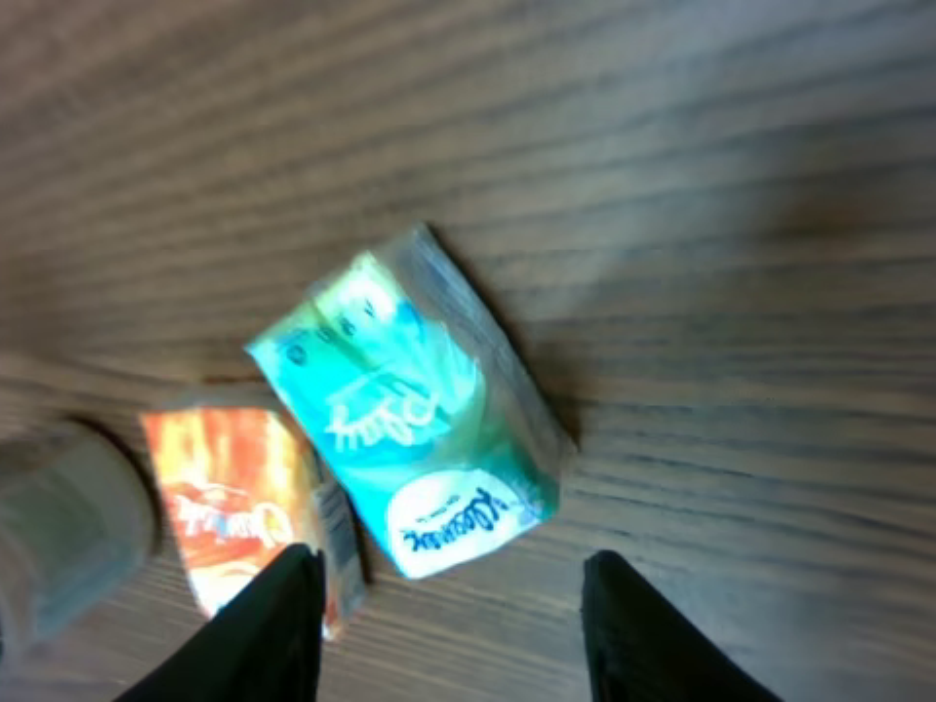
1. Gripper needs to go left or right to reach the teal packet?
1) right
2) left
2
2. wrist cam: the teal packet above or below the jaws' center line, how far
up: 0.011 metres
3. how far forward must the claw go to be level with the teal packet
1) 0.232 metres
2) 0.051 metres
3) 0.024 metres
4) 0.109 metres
2
